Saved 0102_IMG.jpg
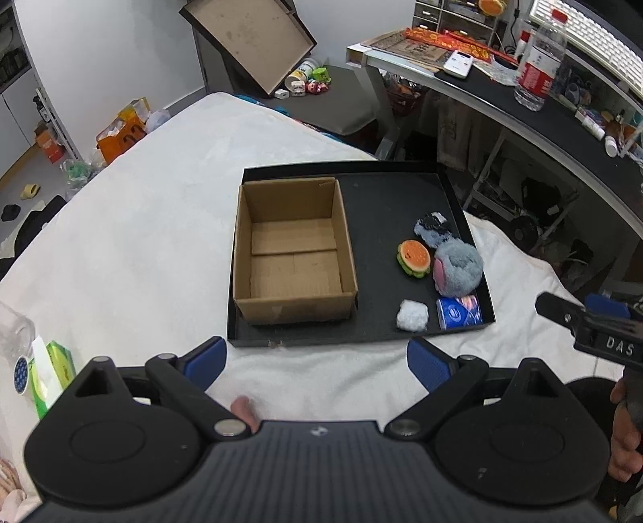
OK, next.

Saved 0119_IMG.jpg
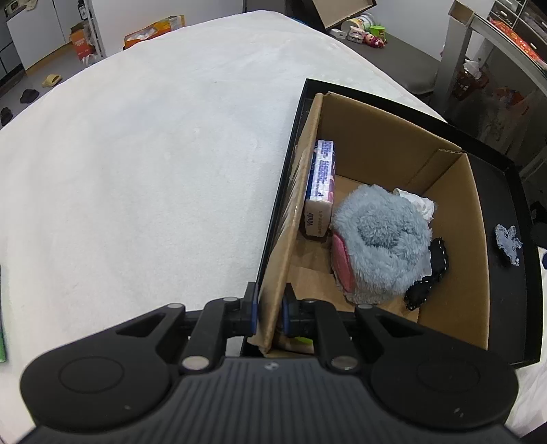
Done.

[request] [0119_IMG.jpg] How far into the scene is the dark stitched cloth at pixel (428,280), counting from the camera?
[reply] It's 7.2 in away.
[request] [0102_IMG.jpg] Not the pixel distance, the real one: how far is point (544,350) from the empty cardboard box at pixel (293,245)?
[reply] Approximately 19.0 in.
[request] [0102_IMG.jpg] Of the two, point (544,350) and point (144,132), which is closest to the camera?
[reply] Point (544,350) is closer.
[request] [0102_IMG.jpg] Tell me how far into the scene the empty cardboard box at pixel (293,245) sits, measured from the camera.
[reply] I'd estimate 19.2 in.
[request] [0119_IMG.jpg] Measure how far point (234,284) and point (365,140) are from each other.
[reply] About 6.8 in apart.
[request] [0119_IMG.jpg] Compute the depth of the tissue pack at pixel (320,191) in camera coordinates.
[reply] It's roughly 7.1 in from the lens.
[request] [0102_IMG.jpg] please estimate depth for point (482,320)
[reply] Point (482,320) sits about 16.7 in away.
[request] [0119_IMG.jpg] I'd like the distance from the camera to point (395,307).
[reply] Roughly 7.8 in.
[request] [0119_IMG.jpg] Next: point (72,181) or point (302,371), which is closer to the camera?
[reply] Point (302,371), I think.
